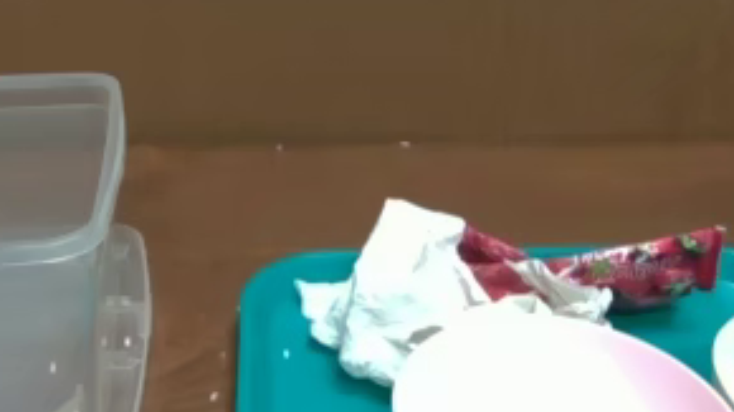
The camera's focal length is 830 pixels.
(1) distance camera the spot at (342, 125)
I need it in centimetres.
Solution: ~62.4 cm
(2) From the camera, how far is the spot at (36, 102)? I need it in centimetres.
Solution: ~41.9 cm
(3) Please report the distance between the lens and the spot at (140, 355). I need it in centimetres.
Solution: ~37.9 cm
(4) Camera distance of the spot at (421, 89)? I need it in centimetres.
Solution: ~61.8 cm
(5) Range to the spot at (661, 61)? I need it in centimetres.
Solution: ~63.5 cm
